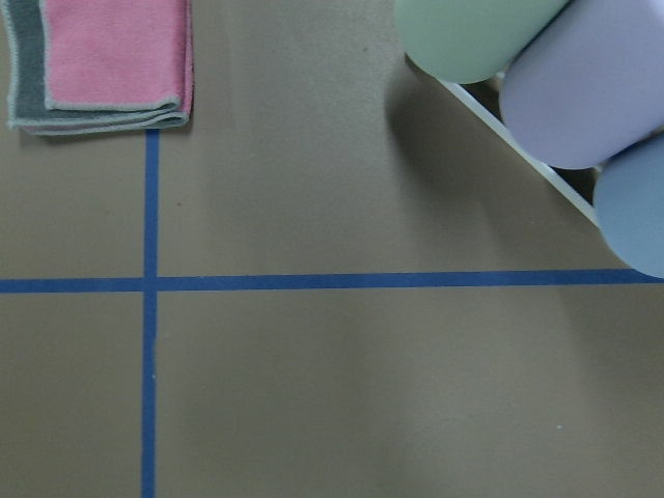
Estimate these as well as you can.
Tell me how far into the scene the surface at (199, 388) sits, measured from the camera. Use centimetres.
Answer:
About 33.1 centimetres.
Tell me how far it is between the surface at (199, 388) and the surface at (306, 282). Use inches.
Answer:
Best guess: 4.1 inches.
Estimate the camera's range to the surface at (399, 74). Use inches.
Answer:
It's 13.3 inches away.
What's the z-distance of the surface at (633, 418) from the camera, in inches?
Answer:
Approximately 12.2 inches.
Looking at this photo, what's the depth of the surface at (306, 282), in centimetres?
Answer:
33.1 centimetres.
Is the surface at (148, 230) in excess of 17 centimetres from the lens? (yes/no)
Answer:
Yes
